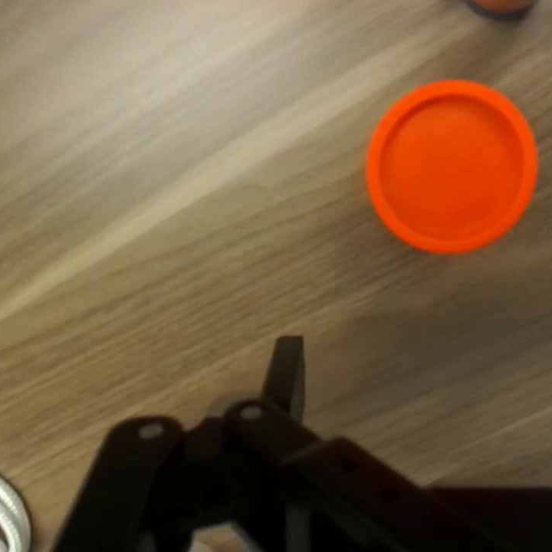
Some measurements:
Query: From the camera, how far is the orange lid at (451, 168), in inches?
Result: About 6.7 in
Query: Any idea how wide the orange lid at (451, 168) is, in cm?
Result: About 5.0 cm
